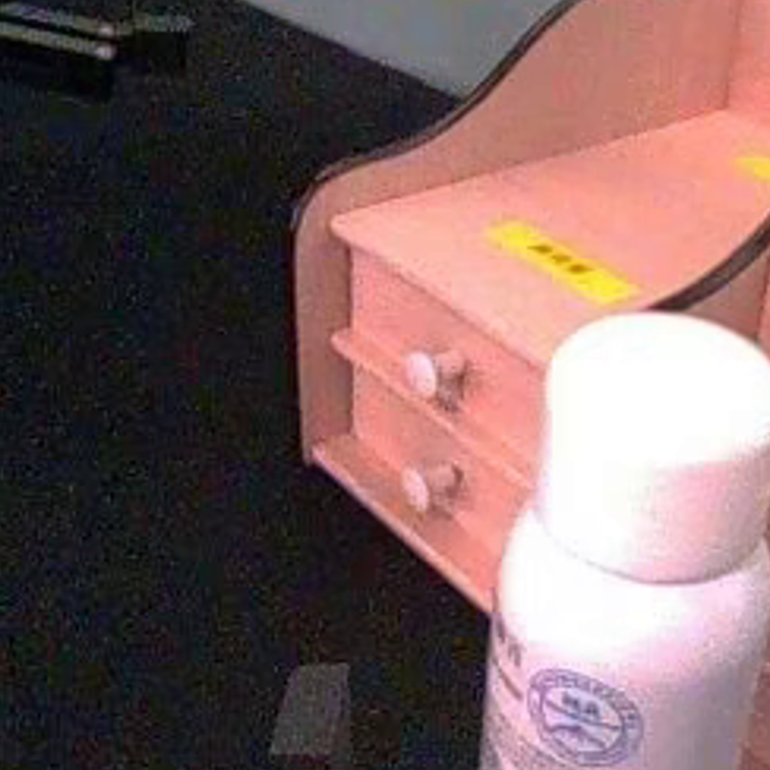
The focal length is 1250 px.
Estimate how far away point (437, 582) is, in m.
0.346
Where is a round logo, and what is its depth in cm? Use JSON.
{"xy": [585, 717], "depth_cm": 18.3}
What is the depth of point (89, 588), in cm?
33.2
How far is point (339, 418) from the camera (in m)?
0.383
